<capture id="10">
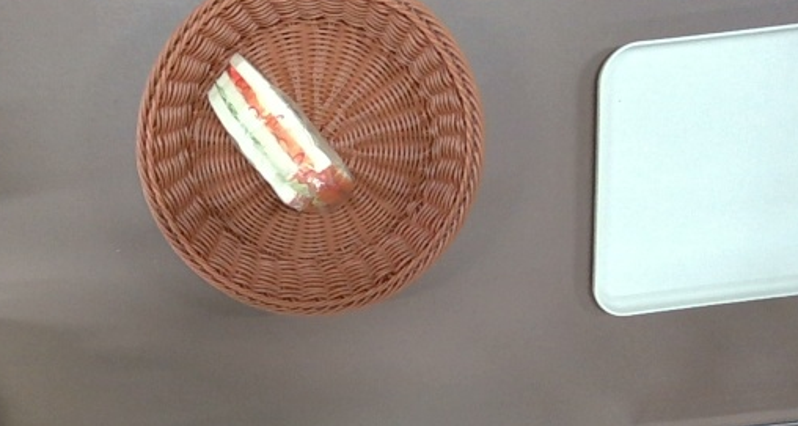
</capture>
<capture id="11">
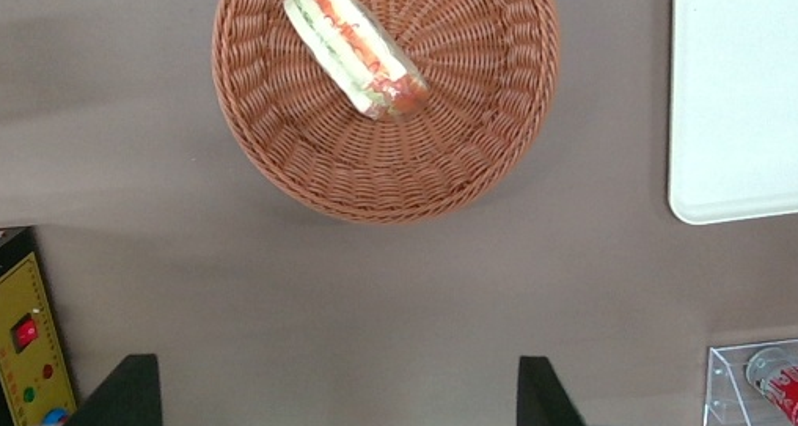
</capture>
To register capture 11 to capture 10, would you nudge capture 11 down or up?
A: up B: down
B
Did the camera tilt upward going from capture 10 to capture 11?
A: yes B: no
B
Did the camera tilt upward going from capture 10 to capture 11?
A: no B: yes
A
